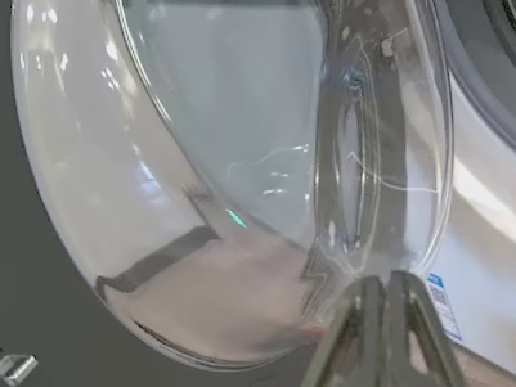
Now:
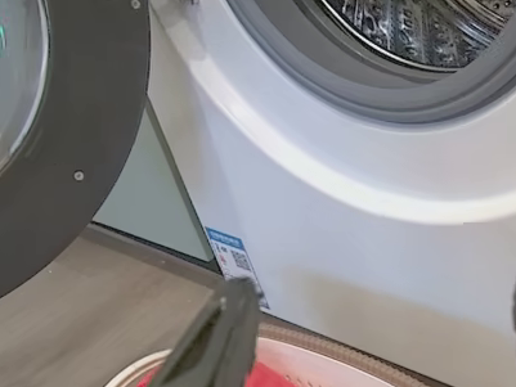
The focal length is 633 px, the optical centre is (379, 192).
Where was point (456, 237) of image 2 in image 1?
out of view
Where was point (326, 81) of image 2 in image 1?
out of view
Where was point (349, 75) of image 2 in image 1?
out of view
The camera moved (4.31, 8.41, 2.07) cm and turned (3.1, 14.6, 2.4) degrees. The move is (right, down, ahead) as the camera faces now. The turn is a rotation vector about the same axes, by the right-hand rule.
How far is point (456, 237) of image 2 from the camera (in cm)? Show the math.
Match in image 1: out of view, so can't triangulate
Estimated depth ≈ 50.6 cm
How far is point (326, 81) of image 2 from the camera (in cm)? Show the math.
Match in image 1: out of view, so can't triangulate
Estimated depth ≈ 52.0 cm
